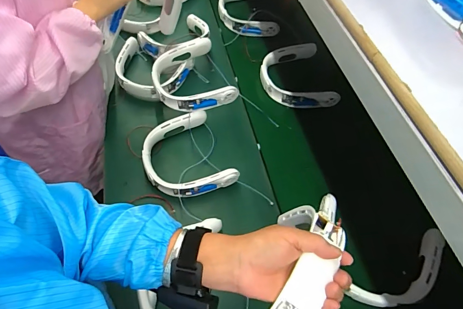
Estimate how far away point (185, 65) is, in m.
0.894
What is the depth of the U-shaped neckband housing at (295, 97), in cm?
101.5
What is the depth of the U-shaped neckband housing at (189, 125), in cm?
82.7
